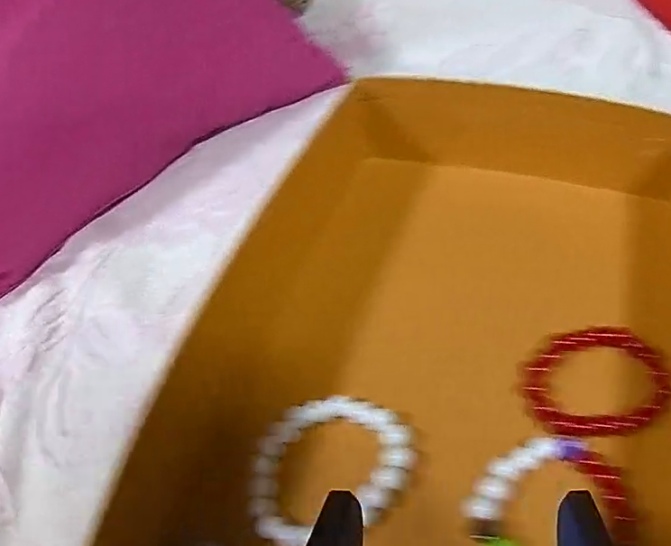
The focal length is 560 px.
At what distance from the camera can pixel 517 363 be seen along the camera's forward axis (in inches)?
9.09

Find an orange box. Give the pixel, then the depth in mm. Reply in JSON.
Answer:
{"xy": [528, 106], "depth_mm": 289}

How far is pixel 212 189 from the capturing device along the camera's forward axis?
39.1cm

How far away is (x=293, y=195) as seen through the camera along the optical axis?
269 mm

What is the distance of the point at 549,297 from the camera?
253mm

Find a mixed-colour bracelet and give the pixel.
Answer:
[546,495]

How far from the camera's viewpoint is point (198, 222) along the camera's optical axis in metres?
0.36

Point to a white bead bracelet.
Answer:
(332, 469)

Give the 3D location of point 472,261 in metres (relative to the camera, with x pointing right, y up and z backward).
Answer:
(0.069, 0.007, -0.278)

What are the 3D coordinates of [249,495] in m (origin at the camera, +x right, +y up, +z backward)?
(-0.038, -0.087, -0.210)

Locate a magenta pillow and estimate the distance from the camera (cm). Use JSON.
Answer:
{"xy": [50, 79], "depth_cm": 33.5}

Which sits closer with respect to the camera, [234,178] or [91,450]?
[91,450]

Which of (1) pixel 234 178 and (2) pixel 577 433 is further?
(1) pixel 234 178

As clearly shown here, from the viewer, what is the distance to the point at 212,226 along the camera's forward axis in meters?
0.36

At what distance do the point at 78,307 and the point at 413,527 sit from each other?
0.24 m

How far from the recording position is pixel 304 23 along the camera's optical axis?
0.58 metres

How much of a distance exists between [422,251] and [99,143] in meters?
0.25

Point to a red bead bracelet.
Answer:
[598, 379]

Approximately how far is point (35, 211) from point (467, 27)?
0.45 m

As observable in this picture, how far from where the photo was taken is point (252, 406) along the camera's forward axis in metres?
0.24

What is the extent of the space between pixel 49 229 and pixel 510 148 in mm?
314
